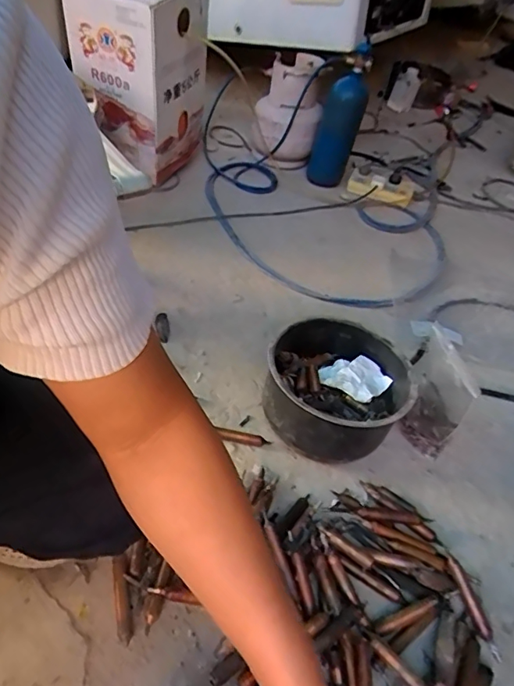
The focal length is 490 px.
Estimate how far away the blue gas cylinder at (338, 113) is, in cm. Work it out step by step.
Opposite edges: (367, 39), (317, 185)
Real size ≈ 44.4 cm
Apparent size = √((367 − 317)² + (185 − 39)²) = 154 px
Depth = focal length × real size ÷ apparent size = 490 × 44.4 ÷ 154 = 141.3 cm
